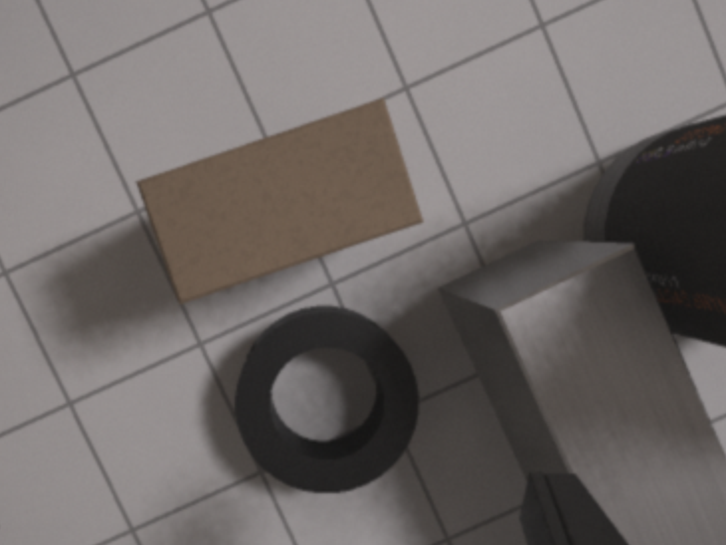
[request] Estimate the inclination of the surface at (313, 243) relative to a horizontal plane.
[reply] 2 degrees
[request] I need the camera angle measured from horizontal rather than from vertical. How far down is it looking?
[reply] 83 degrees
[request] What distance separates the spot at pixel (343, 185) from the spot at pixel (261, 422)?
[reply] 8.3 cm
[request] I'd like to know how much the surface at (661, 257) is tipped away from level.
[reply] 90 degrees
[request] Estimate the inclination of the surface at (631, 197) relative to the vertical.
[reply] 0 degrees
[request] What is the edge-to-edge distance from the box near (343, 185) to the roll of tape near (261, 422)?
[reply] 1.6 cm
